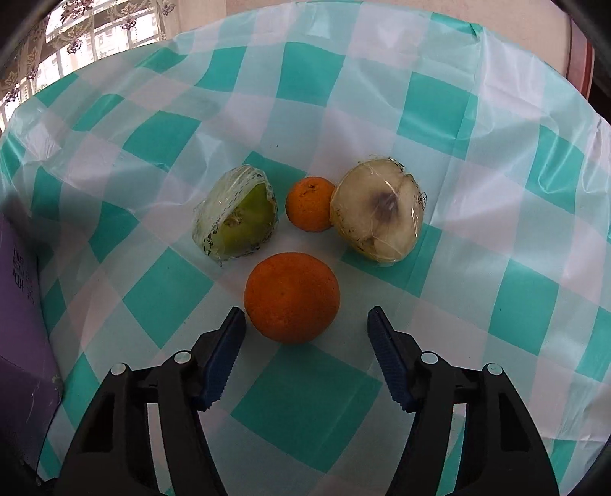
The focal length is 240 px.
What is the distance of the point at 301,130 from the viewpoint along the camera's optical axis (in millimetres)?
173

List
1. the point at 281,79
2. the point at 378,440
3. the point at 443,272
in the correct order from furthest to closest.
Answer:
the point at 281,79 > the point at 443,272 > the point at 378,440

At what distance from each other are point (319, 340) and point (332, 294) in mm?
33

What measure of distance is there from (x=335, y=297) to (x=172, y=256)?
0.406 ft

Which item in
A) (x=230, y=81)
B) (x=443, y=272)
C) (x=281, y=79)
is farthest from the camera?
(x=230, y=81)

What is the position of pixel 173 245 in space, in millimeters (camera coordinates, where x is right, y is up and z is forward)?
(-102, 6, 160)

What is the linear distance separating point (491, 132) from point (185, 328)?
24.6 centimetres

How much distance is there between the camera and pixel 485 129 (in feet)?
0.382

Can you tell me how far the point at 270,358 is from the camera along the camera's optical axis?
113mm

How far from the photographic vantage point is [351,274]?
0.471 ft

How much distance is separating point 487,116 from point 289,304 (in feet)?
0.601

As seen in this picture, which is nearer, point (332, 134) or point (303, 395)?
point (303, 395)

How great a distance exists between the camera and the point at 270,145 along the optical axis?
0.620 ft

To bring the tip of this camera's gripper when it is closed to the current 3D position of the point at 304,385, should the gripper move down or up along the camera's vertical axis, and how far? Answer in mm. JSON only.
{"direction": "down", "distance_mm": 29}

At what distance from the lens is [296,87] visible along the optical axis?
0.532 ft

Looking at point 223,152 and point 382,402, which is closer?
point 382,402

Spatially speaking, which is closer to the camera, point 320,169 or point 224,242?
point 224,242

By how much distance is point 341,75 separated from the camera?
145mm

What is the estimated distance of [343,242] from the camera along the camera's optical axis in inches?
6.22

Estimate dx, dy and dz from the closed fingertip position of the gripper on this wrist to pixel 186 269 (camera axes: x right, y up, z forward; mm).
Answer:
(-84, 26, 18)

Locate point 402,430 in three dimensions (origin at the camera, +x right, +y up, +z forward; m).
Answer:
(0.048, -0.089, 0.086)

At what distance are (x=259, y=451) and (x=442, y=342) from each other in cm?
11.6

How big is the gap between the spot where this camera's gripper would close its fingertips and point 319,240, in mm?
55

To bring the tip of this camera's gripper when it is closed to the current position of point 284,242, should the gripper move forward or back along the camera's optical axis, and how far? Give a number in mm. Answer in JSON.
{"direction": "forward", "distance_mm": 30}

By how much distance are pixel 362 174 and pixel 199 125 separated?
0.154 meters

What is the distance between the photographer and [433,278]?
0.139 metres

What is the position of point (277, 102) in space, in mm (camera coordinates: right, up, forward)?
(-26, 132, 175)
